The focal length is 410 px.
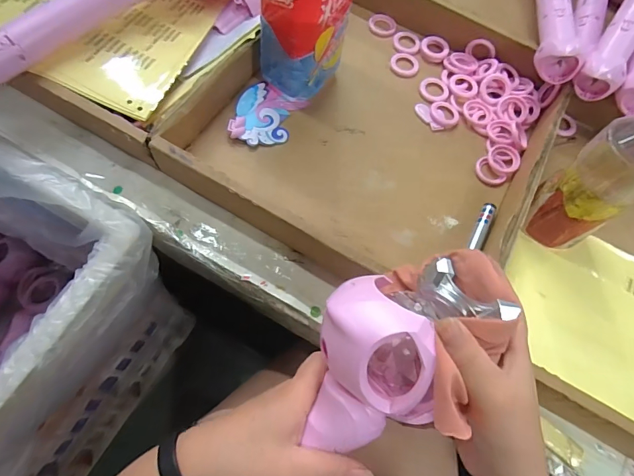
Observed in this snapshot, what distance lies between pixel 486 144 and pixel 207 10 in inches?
14.39

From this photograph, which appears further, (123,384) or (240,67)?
(123,384)

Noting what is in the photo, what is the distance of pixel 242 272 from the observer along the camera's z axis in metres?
0.409

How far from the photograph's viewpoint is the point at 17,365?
13.19 inches

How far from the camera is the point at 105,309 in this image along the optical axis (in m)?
0.388

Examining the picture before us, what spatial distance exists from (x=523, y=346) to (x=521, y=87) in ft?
1.279

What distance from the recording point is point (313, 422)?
0.274 m

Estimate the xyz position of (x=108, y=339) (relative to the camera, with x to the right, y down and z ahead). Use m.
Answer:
(-0.216, 0.105, 0.424)

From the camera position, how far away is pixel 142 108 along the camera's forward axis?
413 millimetres

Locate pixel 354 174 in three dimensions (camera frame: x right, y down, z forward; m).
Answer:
(0.043, -0.073, 0.466)

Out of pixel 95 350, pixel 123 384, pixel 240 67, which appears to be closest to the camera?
pixel 95 350

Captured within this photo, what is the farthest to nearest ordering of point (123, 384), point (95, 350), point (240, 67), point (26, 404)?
point (123, 384) → point (240, 67) → point (95, 350) → point (26, 404)

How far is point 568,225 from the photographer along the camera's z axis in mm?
411

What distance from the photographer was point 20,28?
37.5cm

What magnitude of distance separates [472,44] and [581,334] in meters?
0.373

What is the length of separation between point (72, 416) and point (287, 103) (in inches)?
18.22

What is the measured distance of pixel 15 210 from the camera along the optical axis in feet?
1.365

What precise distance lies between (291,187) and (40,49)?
0.272m

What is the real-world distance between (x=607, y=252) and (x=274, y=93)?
1.365 ft

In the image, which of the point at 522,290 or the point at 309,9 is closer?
the point at 309,9

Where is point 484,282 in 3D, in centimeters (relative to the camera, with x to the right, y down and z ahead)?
(11.5, 3.0, 28.1)

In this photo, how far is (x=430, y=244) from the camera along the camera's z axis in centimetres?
43.8

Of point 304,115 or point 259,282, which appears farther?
point 304,115
